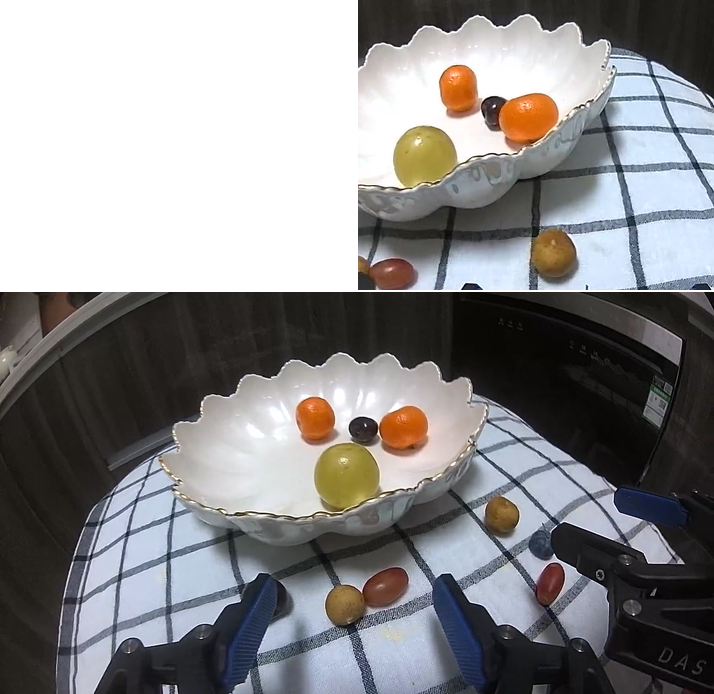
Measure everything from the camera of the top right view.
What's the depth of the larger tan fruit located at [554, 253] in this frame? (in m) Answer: Roughly 0.173 meters from the viewpoint.
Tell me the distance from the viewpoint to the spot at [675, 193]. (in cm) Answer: I'd say 22.2 centimeters.
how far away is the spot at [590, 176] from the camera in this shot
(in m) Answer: The camera is 0.249 meters from the spot at [590, 176].
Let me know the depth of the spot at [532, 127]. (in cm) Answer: 25.8 centimeters from the camera.
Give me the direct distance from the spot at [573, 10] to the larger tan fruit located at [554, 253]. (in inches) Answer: roughly 23.0 inches
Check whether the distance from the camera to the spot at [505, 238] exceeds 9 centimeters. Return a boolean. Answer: True
